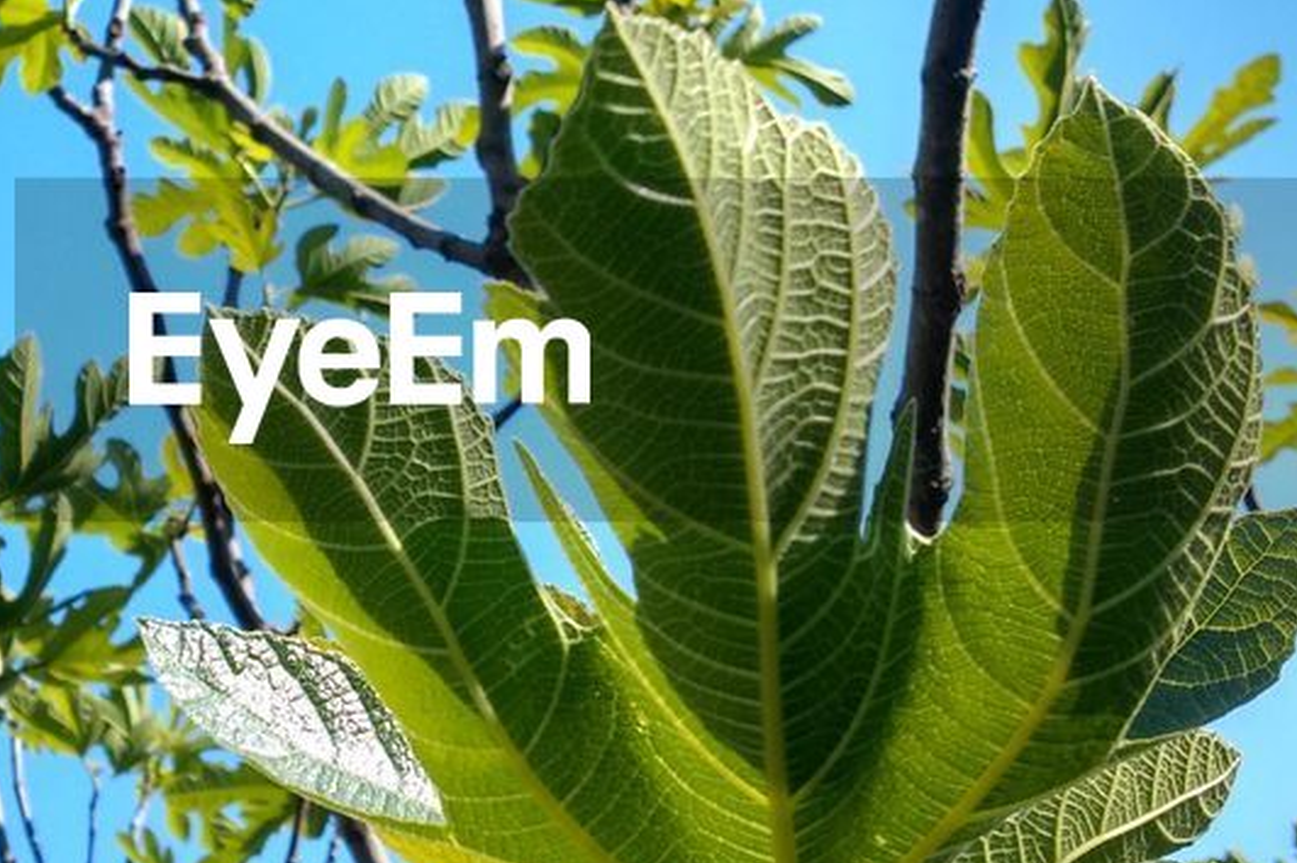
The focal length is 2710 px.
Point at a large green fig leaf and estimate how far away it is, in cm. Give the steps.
Location: (766, 581)
Edges: (157, 647), (1290, 535)
Apparent size = sqrt((1290 - 157)^2 + (647 - 535)^2) = 1139 px
True size: about 14.0 cm
Depth = focal length * true size / apparent size = 2710 * 14.0 / 1139 = 33.3 cm
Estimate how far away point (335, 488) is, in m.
0.332
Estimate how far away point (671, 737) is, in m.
0.349
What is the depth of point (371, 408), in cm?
33.3
